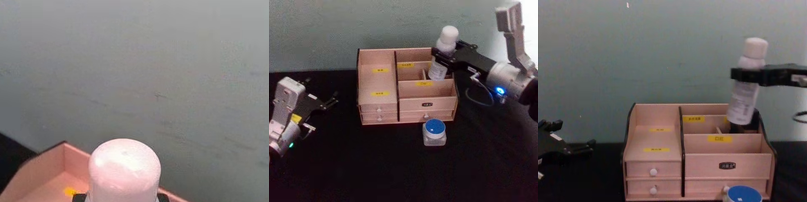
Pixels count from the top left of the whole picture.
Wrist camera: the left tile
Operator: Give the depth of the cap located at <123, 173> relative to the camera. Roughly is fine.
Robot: ~11 cm
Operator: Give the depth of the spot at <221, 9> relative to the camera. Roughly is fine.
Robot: ~33 cm
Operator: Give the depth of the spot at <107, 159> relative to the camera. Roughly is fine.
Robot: ~12 cm
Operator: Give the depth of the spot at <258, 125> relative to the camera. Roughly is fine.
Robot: ~35 cm
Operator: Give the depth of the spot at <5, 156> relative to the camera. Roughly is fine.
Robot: ~61 cm
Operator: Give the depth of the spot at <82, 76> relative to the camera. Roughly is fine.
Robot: ~48 cm
